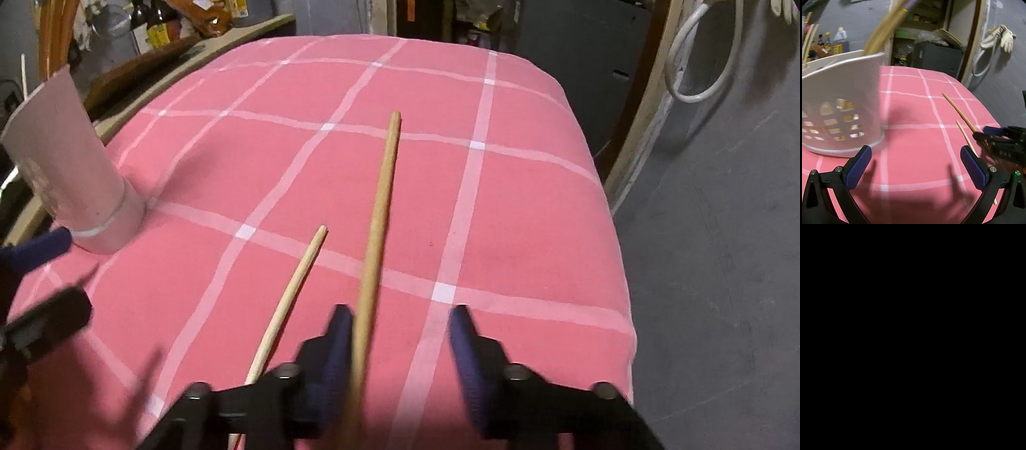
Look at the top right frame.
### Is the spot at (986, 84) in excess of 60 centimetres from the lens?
yes

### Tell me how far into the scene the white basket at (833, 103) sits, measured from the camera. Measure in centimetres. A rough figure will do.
7 centimetres

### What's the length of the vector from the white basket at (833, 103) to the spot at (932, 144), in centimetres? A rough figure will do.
15 centimetres

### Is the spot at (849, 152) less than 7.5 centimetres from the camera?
no

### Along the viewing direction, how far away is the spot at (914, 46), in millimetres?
1282 millimetres

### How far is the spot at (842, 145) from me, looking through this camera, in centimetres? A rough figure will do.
11 centimetres

